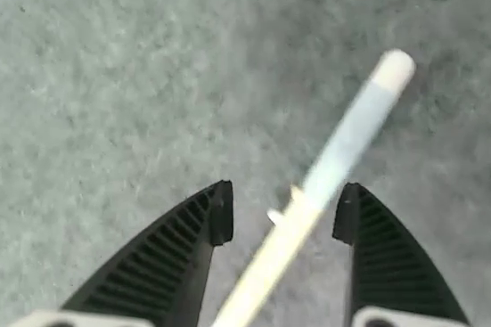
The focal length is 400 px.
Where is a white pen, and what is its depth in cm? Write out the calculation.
Location: (347, 139)
Edges: (293, 189), (323, 209)
Apparent size = √((323 - 293)² + (209 - 189)²) = 36 px
Real size ≈ 1.4 cm
Depth = focal length × real size / apparent size = 400 × 1.4 / 36 = 15.6 cm
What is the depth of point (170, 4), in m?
0.173
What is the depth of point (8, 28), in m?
0.196
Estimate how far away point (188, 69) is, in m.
0.173
